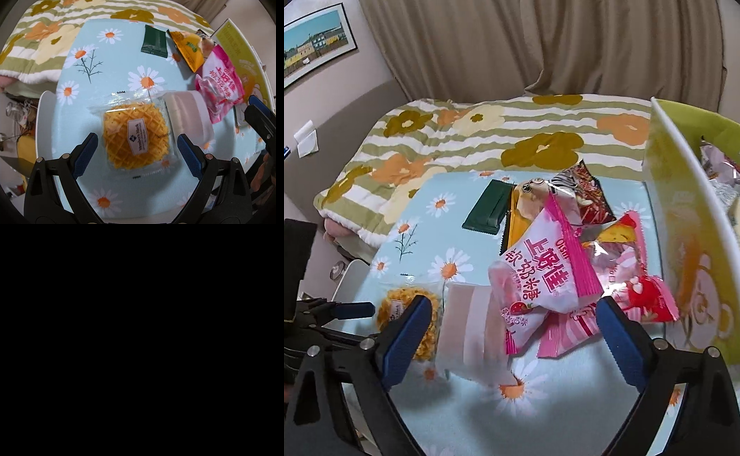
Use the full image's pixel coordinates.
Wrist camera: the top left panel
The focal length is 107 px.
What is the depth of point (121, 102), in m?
0.15
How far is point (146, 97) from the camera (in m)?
0.16
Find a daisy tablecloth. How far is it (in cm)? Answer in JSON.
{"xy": [107, 57], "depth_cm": 16.6}
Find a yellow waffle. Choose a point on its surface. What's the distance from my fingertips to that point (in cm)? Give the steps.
Where the fingertips would meet: pixel (138, 133), depth: about 13.1 cm
Yellow waffle: pixel (136, 136), depth: about 11.7 cm
Ahead = object depth - fingertip depth = 11.7 - 13.1 = -1.4 cm
Right of the fingertips: about -0.2 cm
Down from the fingertips: about 0.0 cm
Total distance = sqrt(ahead^2 + right^2 + down^2) = sqrt((-1.4)^2 + (-0.2)^2 + 0.0^2) = 1.4 cm
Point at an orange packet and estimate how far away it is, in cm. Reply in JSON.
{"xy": [188, 48], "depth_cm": 16.6}
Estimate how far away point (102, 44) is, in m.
0.17
